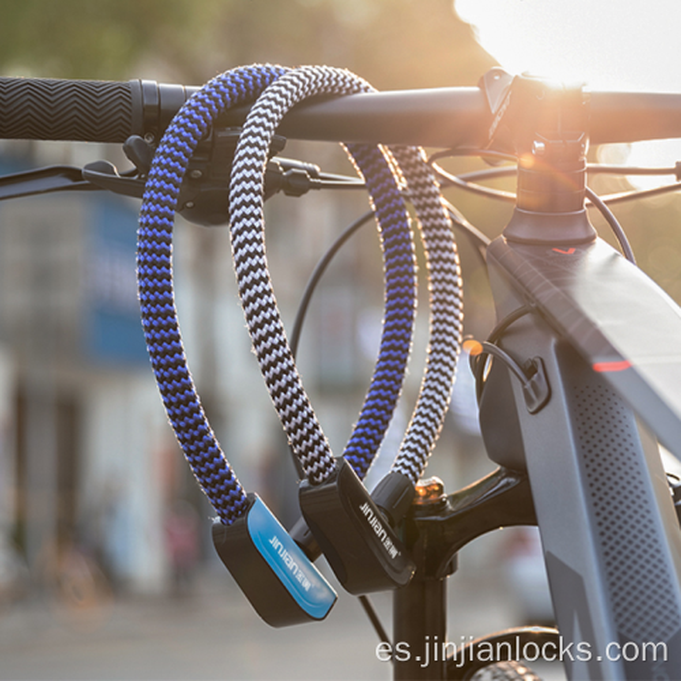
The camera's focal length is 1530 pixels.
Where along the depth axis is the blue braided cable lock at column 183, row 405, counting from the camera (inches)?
31.4 in
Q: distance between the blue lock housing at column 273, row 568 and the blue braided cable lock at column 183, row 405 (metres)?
0.096 m
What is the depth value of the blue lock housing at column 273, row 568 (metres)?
0.791 m
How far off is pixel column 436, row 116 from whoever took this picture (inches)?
34.8 in
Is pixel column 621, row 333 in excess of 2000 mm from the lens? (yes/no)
No
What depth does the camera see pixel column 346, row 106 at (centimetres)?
88.0 cm
